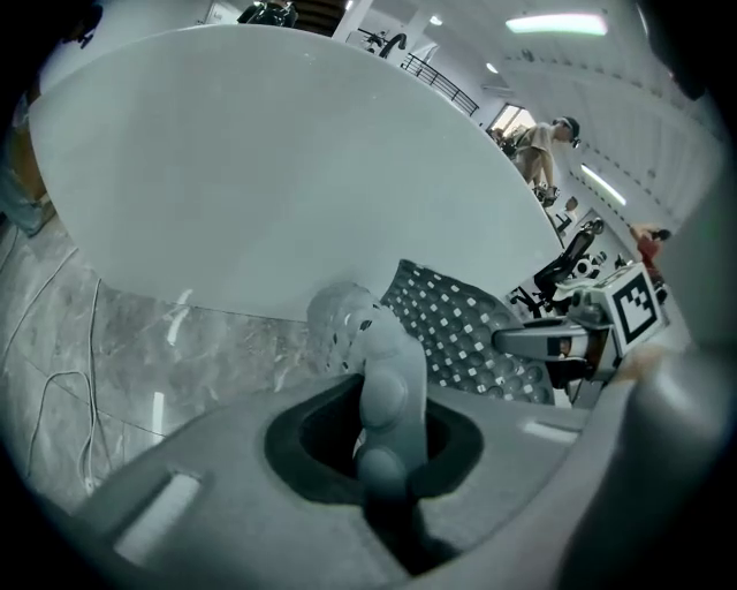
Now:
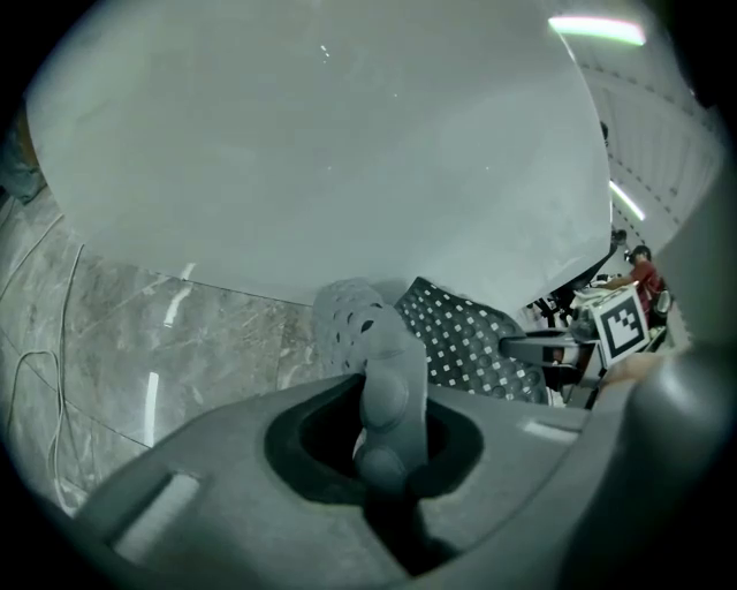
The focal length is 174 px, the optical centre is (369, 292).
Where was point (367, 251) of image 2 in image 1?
[343, 274]
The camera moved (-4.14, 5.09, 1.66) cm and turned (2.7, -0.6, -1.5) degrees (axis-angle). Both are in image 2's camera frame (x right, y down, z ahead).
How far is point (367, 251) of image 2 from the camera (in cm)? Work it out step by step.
Match in image 1: (343, 274)
Lens distortion: small
Corrected for the turn = (343, 274) rotated by (-2.7, 0.6, 1.5) degrees = (345, 282)
Disparity in y = 282 − 251 = 31 px
Pixels from centre = 282 − 292 = -10 px
Depth = (focal length × move down − pixels from centre × move ahead) ÷ disparity = (174 × 5.09 − (-10) × 1.66) ÷ 31 = (885.66 − (-16.6)) ÷ 31 = 902.26 ÷ 31 = 29.1 cm
